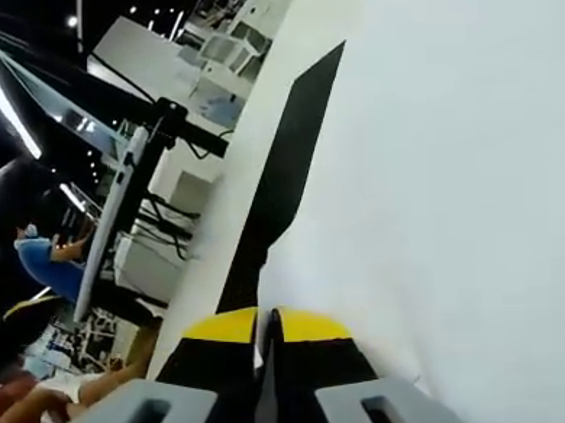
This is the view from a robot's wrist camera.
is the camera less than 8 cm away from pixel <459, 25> No
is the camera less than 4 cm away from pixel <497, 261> No
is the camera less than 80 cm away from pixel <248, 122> Yes
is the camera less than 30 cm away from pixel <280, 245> Yes
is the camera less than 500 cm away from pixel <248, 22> Yes
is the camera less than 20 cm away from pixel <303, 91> No
